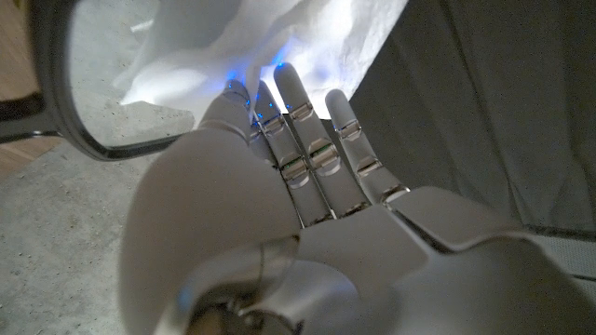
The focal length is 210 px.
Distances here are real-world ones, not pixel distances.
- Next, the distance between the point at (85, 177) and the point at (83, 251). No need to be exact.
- Close to 0.22 m.
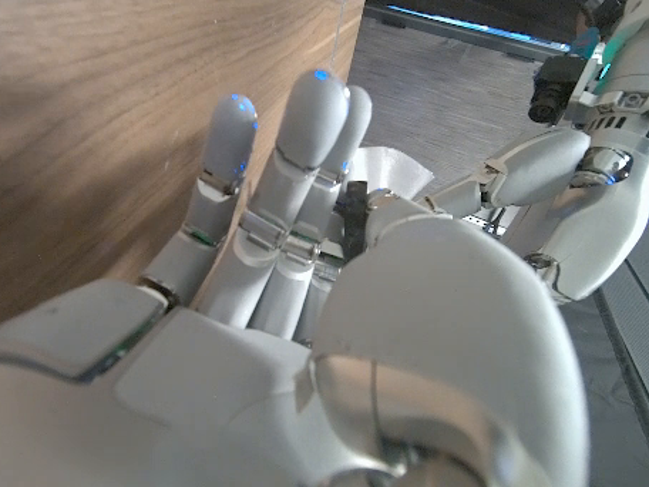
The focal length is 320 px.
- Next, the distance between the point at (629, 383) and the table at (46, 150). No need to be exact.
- Close to 1.13 m.
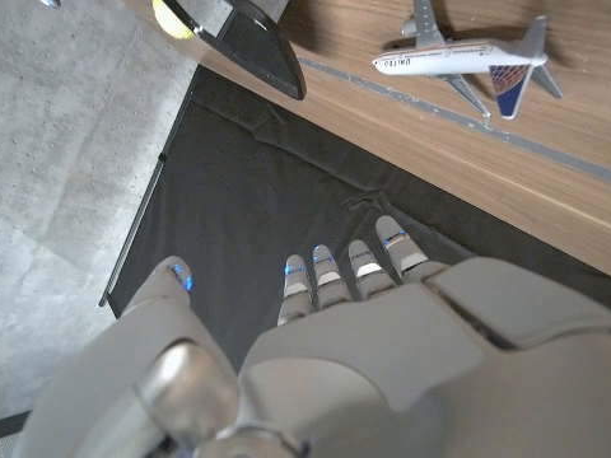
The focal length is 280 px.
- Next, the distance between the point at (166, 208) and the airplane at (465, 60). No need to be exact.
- Close to 0.98 m.
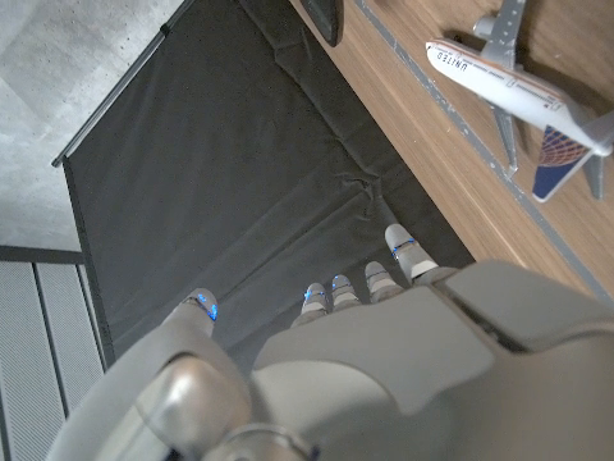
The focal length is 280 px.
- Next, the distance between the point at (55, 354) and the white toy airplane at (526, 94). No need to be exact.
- Close to 1.76 m.
